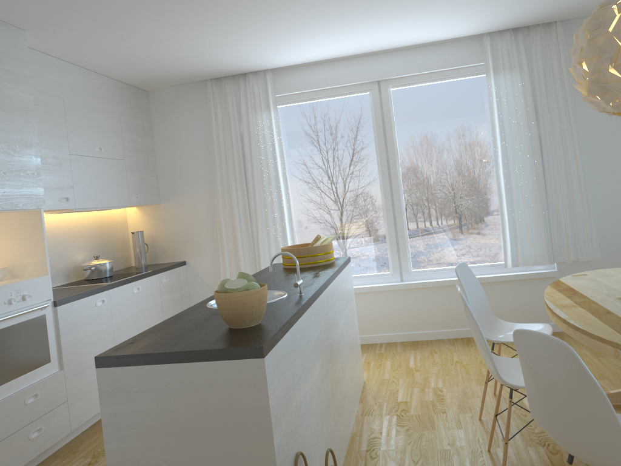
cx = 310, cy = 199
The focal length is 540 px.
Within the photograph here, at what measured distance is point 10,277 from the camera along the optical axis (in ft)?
11.5

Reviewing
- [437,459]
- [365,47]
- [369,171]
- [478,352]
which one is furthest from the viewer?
[369,171]

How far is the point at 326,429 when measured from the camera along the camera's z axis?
2.52m

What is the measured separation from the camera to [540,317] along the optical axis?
4.79 m

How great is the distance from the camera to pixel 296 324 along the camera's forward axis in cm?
219

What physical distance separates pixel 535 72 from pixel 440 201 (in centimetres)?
140

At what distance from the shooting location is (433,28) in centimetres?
445

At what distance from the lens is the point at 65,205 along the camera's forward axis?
13.0 ft

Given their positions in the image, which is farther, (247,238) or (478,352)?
(247,238)

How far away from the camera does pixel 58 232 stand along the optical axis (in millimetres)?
4459

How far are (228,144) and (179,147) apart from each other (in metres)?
0.55

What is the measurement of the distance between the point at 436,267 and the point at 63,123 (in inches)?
135

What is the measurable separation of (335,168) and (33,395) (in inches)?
123

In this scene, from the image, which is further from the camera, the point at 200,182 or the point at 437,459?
the point at 200,182

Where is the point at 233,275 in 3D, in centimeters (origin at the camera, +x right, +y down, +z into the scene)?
(-75, 75, 524)

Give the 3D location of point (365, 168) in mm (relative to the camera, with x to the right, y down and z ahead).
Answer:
(528, -295, 5160)

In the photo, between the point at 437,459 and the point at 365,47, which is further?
the point at 365,47

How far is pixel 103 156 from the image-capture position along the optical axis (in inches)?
179

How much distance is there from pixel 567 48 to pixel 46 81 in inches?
169

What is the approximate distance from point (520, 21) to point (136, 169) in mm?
3665

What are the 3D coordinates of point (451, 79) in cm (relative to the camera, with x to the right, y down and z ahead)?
(131, -111, 498)

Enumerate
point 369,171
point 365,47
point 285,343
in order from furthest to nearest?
point 369,171
point 365,47
point 285,343

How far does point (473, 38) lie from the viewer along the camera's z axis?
4.87 meters
